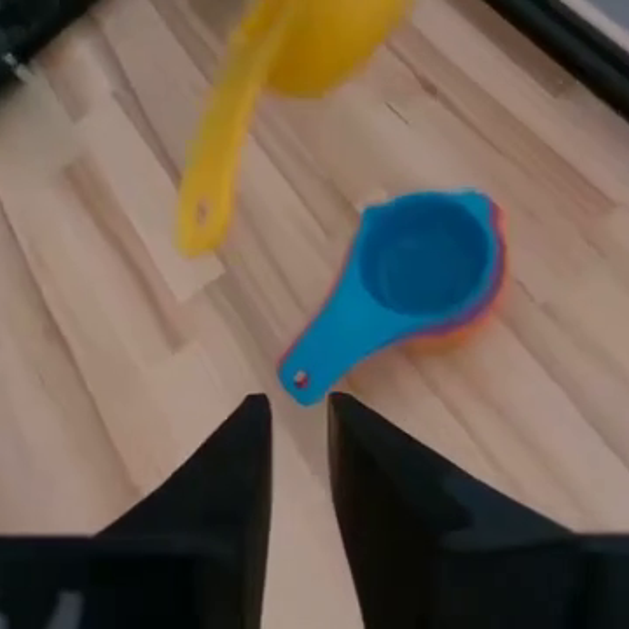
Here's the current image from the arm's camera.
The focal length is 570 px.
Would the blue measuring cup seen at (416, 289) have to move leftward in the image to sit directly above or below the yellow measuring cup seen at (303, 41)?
Yes.
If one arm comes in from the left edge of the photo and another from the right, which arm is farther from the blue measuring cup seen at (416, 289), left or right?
Left.
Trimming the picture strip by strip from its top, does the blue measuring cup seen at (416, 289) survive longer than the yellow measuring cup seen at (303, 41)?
Yes.
